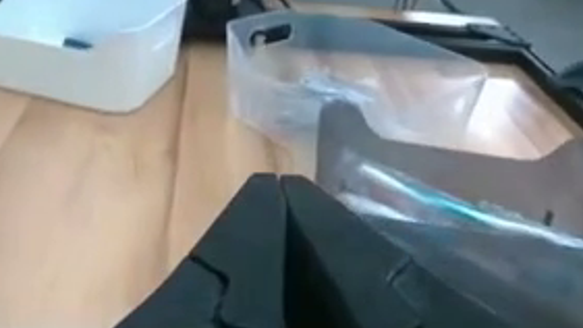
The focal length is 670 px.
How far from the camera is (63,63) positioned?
1.828ft

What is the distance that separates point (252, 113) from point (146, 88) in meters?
0.097

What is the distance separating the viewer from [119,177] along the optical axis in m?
0.496

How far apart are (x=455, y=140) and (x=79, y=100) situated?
1.093 feet

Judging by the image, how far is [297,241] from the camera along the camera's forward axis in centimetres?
8.4

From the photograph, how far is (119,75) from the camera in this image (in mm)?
559

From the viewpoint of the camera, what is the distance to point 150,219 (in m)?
0.457

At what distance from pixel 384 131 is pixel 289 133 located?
8.8 cm

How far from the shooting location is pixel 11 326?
358mm

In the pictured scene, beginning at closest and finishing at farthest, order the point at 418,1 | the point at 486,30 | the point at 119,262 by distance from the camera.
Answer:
1. the point at 119,262
2. the point at 486,30
3. the point at 418,1

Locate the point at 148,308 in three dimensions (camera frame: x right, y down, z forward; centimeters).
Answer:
(-1.4, 1.4, 6.6)

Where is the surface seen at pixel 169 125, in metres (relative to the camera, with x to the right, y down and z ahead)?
(-0.106, -0.033, 0.574)

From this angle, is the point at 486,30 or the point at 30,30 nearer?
the point at 30,30

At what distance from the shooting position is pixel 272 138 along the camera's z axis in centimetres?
58.0

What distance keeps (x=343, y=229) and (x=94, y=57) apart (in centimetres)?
50.1

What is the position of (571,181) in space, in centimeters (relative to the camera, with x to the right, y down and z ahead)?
(18.7, 1.0, 47.9)

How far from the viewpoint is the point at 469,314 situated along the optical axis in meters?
0.066

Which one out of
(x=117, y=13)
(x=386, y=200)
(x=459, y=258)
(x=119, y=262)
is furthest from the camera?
(x=117, y=13)

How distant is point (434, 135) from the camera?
61.6cm

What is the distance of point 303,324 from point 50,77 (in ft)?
1.767

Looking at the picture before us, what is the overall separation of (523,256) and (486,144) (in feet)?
0.851

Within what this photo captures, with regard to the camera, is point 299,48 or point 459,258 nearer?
point 459,258

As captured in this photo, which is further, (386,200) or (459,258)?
(386,200)
